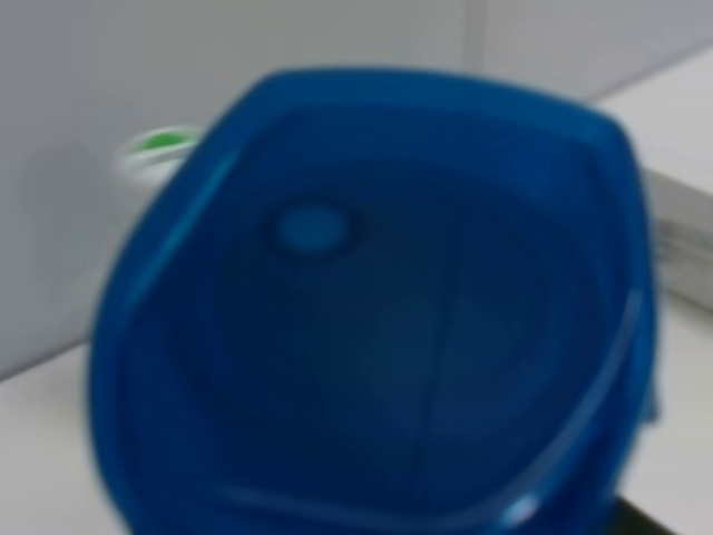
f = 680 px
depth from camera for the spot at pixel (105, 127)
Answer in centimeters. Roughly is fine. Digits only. 32
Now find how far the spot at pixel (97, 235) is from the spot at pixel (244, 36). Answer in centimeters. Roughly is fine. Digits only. 13
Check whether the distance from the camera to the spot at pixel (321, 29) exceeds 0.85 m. no
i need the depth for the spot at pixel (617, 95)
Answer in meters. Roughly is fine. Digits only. 0.56
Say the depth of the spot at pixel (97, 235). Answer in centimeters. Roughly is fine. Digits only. 35
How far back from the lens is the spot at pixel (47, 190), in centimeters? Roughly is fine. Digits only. 32
